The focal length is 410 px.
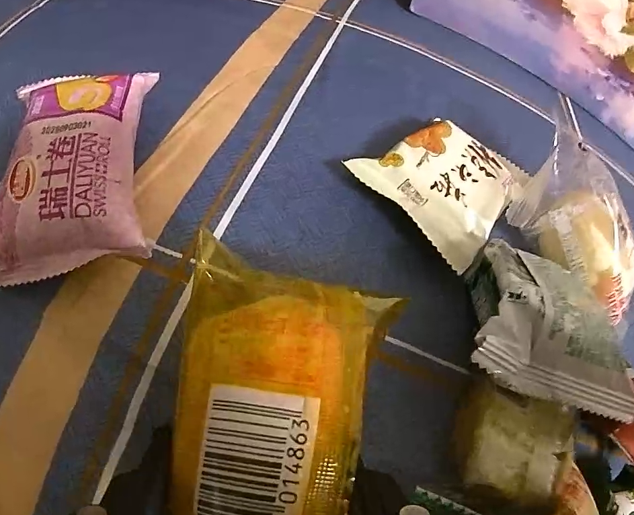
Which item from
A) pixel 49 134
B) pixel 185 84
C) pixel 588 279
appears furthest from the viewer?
pixel 185 84

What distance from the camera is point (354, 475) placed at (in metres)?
0.086

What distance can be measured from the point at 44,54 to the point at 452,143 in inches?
9.32

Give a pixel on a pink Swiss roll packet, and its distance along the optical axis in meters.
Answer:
[68, 181], 0.114 meters

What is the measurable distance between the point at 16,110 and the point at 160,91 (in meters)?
0.079

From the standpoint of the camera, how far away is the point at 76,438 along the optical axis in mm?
102

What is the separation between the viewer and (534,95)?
282 millimetres

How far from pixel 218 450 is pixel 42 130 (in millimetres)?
124

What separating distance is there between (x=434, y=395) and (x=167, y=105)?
0.172m

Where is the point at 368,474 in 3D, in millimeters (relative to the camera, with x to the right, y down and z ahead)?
(14, 51, 89)

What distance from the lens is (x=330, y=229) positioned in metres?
0.162

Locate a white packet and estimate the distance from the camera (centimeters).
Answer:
(438,181), 16.9 centimeters

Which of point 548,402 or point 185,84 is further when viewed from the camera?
point 185,84

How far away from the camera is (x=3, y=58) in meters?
0.189

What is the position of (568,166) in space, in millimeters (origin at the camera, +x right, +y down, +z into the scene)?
(114, -45, 159)

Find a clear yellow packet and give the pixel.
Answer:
(270, 396)

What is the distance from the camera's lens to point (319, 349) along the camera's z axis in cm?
8.8

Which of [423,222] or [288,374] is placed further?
[423,222]

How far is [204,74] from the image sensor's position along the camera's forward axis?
0.199m

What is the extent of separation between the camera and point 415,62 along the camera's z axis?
252mm
